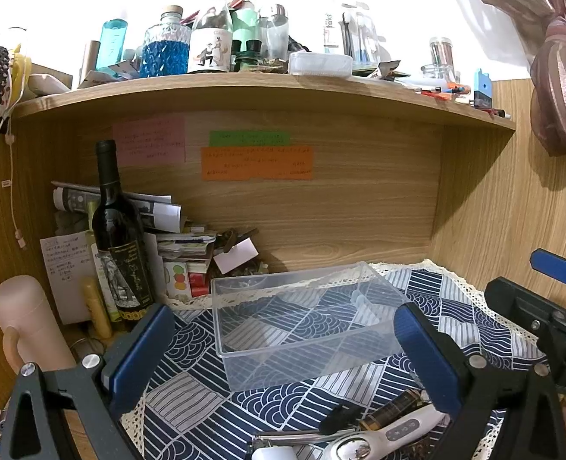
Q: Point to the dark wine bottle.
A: column 119, row 244
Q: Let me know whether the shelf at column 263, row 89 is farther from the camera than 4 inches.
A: Yes.
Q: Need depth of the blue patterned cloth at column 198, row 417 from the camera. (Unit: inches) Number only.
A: 8.7
